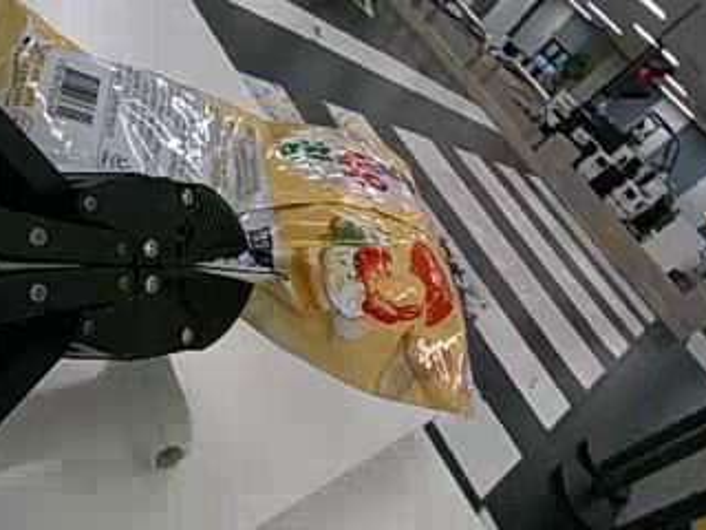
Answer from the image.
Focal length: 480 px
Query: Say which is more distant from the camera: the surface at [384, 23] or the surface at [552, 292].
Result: The surface at [384, 23] is the more distant one.
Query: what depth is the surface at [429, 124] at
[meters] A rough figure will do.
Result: About 4.3 m from the camera.
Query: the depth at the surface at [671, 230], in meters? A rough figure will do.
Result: That's 7.3 m.
